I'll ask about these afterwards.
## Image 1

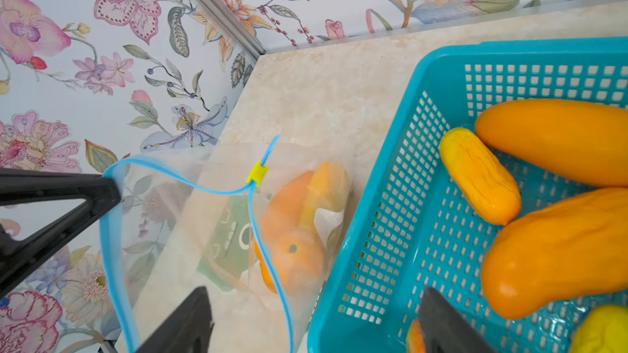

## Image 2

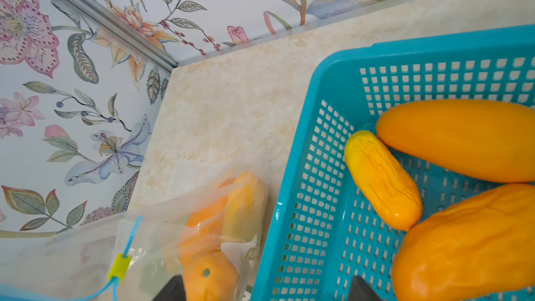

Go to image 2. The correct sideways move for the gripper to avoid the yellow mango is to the left.
